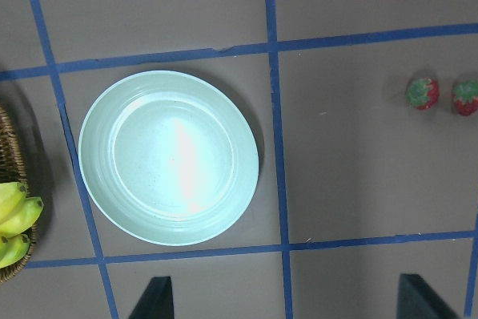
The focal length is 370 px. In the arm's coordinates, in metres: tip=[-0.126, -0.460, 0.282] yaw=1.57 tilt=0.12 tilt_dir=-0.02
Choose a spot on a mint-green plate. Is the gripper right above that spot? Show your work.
Mint-green plate: pixel (168, 158)
Spot straight below the gripper: (273, 144)
Gap right in the image ~ -0.120 m
Gap up in the image ~ -0.012 m
Image right, in the arm's axes = (cos(yaw), sin(yaw)) = (cos(1.57), sin(1.57)) = (0.001, 1.000)
Image up, in the arm's axes = (-sin(yaw), cos(yaw)) = (-1.000, 0.001)
Move = gap right * image right + gap up * image up = -0.120 * (0.001, 1.000) + (-0.012) * (-1.000, 0.001) = (0.012, -0.120) m
New position = tip + move = (-0.126, -0.460) + (0.012, -0.120) = (-0.114, -0.580) m
Length of the move = sqrt(0.012**2 + (-0.120)**2) = 0.121 m
Lined up (within 0.02 m)? 0.121 >= 0.02, so no
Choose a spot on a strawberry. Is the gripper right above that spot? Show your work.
Strawberry: pixel (469, 94)
Spot straight below the gripper: (273, 144)
Gap right in the image ~ 0.199 m
Gap up in the image ~ 0.055 m
Image right, in the arm's axes = (cos(yaw), sin(yaw)) = (cos(1.57), sin(1.57)) = (0.001, 1.000)
Image up, in the arm's axes = (-sin(yaw), cos(yaw)) = (-1.000, 0.001)
Move = gap right * image right + gap up * image up = 0.199 * (0.001, 1.000) + 0.055 * (-1.000, 0.001) = (-0.055, 0.199) m
New position = tip + move = (-0.126, -0.460) + (-0.055, 0.199) = (-0.181, -0.261) m
Length of the move = sqrt((-0.055)**2 + 0.199**2) = 0.206 m
Lined up (within 0.02 m)? 0.206 >= 0.02, so no
